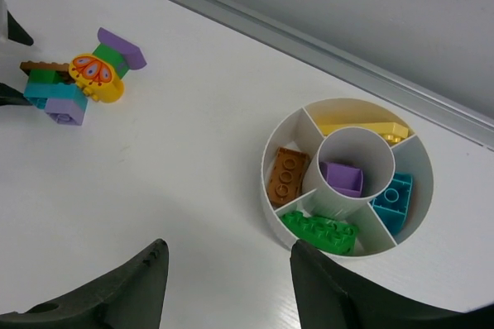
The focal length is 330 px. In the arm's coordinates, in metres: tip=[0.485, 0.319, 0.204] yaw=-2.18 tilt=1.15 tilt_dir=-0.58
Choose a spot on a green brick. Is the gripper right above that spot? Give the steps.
Green brick: pixel (103, 52)
Spot straight below the gripper: (240, 278)
Error right in the image ≈ -0.165 m
Error up in the image ≈ 0.268 m
Image right, in the arm's axes = (cos(yaw), sin(yaw)) = (cos(-2.18), sin(-2.18)) = (-0.572, -0.820)
Image up, in the arm's axes = (-sin(yaw), cos(yaw)) = (0.820, -0.572)
Move = error right · image right + error up · image up = -0.165 · (-0.572, -0.820) + 0.268 · (0.820, -0.572) = (0.314, -0.018) m
Goal = tip + move = (0.485, 0.319) + (0.314, -0.018) = (0.799, 0.301) m
Distance to move = √(0.314² + (-0.018)²) = 0.315 m
Lined up (within 0.02 m)? 0.315 ≥ 0.02, so no
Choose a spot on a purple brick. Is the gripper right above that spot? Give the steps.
Purple brick: pixel (64, 112)
Spot straight below the gripper: (240, 278)
Error right in the image ≈ -0.202 m
Error up in the image ≈ 0.188 m
Image right, in the arm's axes = (cos(yaw), sin(yaw)) = (cos(-2.18), sin(-2.18)) = (-0.572, -0.820)
Image up, in the arm's axes = (-sin(yaw), cos(yaw)) = (0.820, -0.572)
Move = error right · image right + error up · image up = -0.202 · (-0.572, -0.820) + 0.188 · (0.820, -0.572) = (0.270, 0.058) m
Goal = tip + move = (0.485, 0.319) + (0.270, 0.058) = (0.755, 0.377) m
Distance to move = √(0.270² + 0.058²) = 0.276 m
Lined up (within 0.02 m)? 0.276 ≥ 0.02, so no
